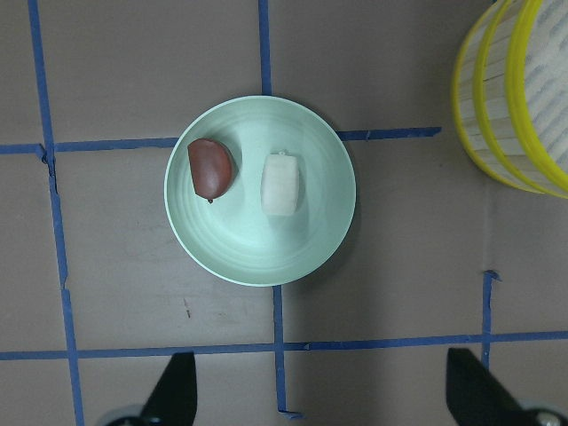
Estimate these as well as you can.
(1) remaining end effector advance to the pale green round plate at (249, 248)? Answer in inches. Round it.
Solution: 12 in
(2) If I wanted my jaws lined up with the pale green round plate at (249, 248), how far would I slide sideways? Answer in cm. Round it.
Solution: left 6 cm
